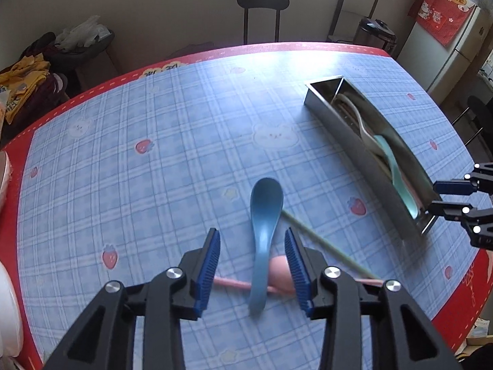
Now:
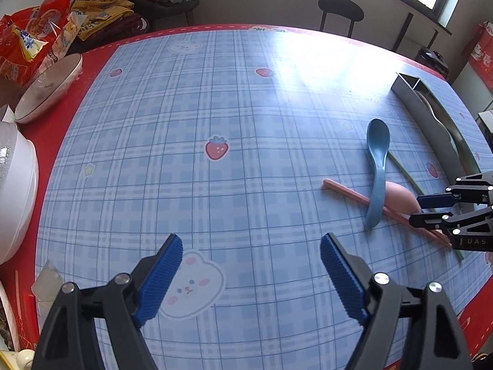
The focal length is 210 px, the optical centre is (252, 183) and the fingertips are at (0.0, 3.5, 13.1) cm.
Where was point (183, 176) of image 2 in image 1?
[95, 286]
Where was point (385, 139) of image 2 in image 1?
[275, 203]
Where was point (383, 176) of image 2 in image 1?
[269, 253]
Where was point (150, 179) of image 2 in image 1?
[77, 289]
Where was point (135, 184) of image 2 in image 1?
[70, 294]
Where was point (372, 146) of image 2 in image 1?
[256, 219]
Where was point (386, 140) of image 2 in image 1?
[276, 204]
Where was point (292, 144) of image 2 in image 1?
[168, 240]
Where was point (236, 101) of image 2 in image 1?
[118, 198]
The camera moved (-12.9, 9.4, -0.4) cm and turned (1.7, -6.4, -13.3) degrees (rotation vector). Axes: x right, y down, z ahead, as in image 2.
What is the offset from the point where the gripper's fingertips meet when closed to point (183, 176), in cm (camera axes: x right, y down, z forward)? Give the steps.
Match in image 1: (95, 286)
Lens distortion: too large to triangulate
Estimated depth ≈ 20.3 cm
Right of the camera ≈ -6.9 cm
Down from the camera ≈ -0.7 cm
From the fingertips = (right, down, depth) − fingertips = (-6.9, -0.7, 20.3) − (0.0, 3.5, 13.1) = (-6.9, -4.2, 7.2) cm
Would the fingertips close on that exact spot? no
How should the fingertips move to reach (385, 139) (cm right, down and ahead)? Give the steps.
Match in image 1: (275, 203)
Lens distortion: too large to triangulate
Estimated depth ≈ 23.0 cm
Right of the camera ≈ 17.5 cm
Down from the camera ≈ -5.7 cm
From the fingertips = (right, down, depth) − fingertips = (17.5, -5.7, 23.0) − (0.0, 3.5, 13.1) = (17.5, -9.2, 9.9) cm
Would the fingertips close on that exact spot? no
